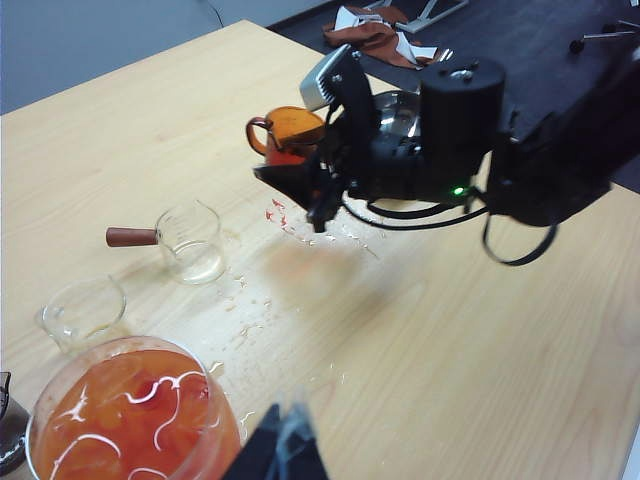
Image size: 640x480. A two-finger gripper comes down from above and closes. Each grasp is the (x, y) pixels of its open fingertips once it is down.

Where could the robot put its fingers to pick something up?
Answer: [[102, 257], [181, 249]]

